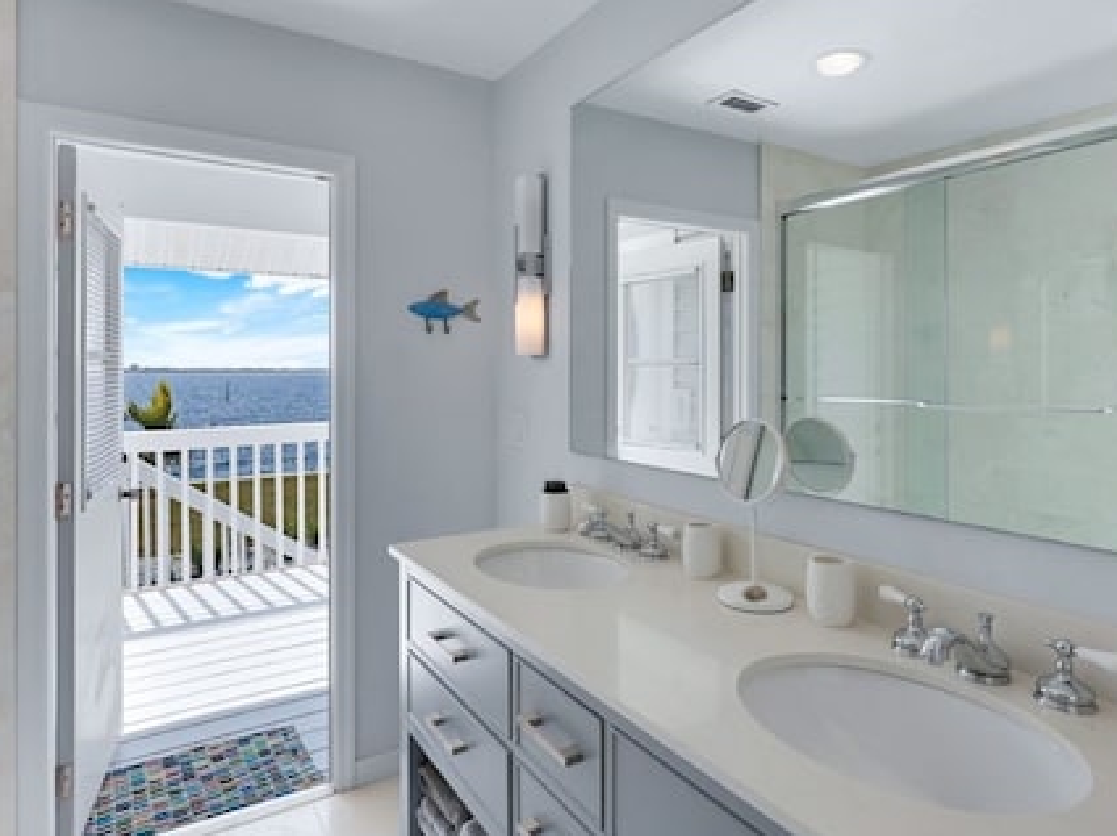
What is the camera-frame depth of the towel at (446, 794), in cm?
175.7
